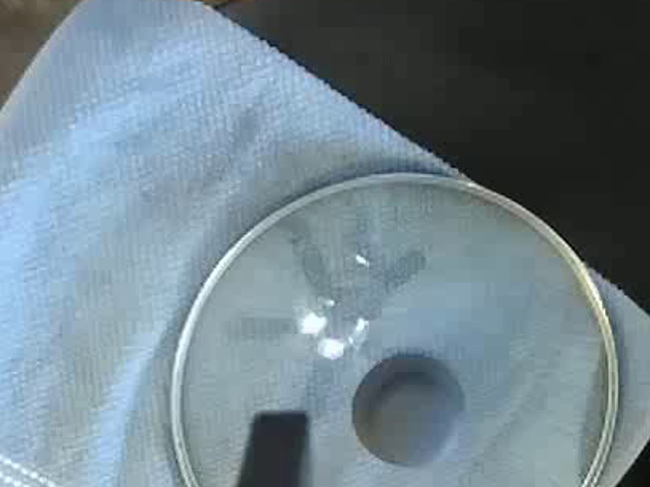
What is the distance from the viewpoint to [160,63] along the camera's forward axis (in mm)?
655

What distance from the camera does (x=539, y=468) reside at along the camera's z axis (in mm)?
698

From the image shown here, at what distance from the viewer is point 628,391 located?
2.276 feet

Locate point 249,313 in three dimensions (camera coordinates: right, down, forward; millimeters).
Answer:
(-42, 41, 676)

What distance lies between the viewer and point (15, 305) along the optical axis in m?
0.658

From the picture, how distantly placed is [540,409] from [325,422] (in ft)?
0.429

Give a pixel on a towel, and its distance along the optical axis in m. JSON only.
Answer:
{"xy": [72, 300], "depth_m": 0.664}

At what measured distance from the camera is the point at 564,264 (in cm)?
68.6

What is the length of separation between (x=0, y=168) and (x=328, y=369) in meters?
0.211

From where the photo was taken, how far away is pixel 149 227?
0.664 m

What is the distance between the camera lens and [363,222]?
2.217 ft

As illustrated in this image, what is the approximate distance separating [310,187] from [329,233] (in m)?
0.029

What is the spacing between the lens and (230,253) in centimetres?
66.6

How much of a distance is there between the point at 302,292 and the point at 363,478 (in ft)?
0.384

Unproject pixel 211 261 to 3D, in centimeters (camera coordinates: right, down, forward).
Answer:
(-6.3, 1.1, 66.9)
